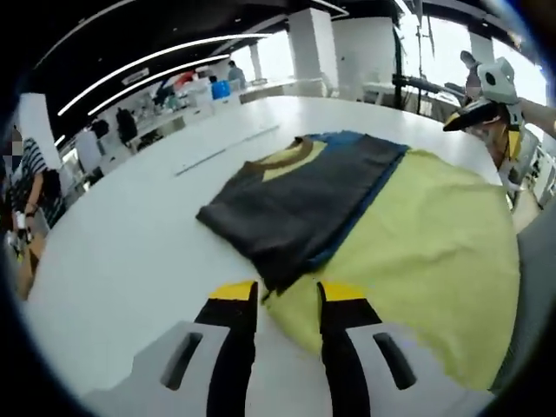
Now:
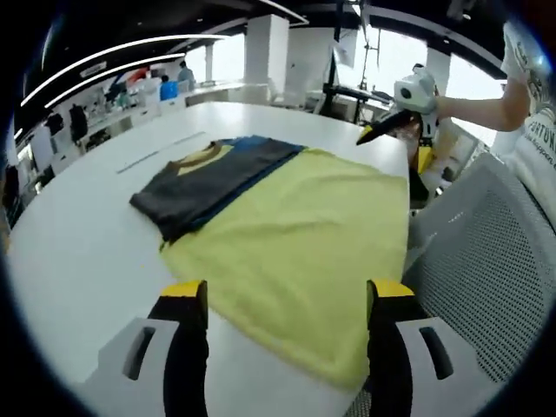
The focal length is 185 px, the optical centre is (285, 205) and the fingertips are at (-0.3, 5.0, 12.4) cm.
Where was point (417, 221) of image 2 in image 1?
[520, 238]
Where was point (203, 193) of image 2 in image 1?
[315, 209]
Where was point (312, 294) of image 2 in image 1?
[466, 346]
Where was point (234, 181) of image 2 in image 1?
[352, 192]
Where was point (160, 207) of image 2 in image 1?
[250, 230]
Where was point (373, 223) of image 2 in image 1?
[496, 245]
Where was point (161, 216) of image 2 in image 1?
[258, 248]
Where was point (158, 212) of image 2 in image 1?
[251, 240]
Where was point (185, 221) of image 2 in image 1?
[301, 258]
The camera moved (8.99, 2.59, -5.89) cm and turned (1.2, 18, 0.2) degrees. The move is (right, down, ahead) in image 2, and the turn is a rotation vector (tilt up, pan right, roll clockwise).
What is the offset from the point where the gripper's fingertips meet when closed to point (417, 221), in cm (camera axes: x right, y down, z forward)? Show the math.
Same point in image 1: (520, 238)
Lens distortion: too large to triangulate
Estimated depth ≈ 23.4 cm
Right of the camera ≈ 20.5 cm
Down from the camera ≈ 2.4 cm
Offset = (right, down, depth) - fingertips = (20.5, 2.4, 23.4) - (-0.3, 5.0, 12.4) = (20.8, -2.6, 11.0) cm
Would the fingertips close on that exact spot? no
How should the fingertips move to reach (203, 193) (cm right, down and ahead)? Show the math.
Same point in image 1: (315, 209)
Lens distortion: too large to triangulate
Estimated depth ≈ 25.3 cm
Right of the camera ≈ -12.1 cm
Down from the camera ≈ -1.8 cm
Offset = (right, down, depth) - fingertips = (-12.1, -1.8, 25.3) - (-0.3, 5.0, 12.4) = (-11.8, -6.8, 12.9) cm
Would the fingertips close on that exact spot? no
